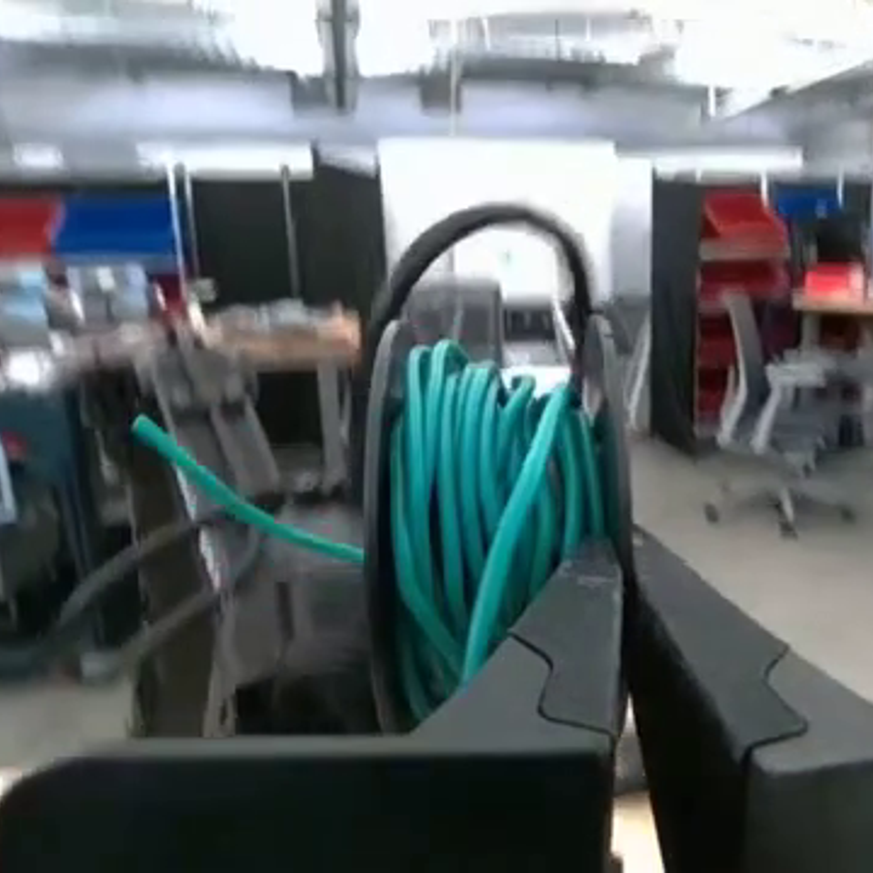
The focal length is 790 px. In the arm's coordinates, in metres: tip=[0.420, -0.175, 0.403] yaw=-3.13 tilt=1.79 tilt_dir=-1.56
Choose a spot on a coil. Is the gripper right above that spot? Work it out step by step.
Coil: pixel (500, 488)
Where the gripper would land: (624, 575)
Offset right in the image ≈ -0.018 m
Offset up in the image ≈ 0.008 m
Image right, in the arm's axes = (cos(yaw), sin(yaw)) = (cos(-3.13), sin(-3.13)) = (-1.000, -0.012)
Image up, in the arm's axes = (-sin(yaw), cos(yaw)) = (0.012, -1.000)
Move = offset right × image right + offset up × image up = -0.018 × (-1.000, -0.012) + 0.008 × (0.012, -1.000) = (0.018, -0.008) m
Goal = tip + move = (0.420, -0.175) + (0.018, -0.008) = (0.438, -0.183) m
Length of the move = √(0.018² + (-0.008)²) = 0.01970 m
Lined up (within 0.02 m)? 0.01970 < 0.02, so yes
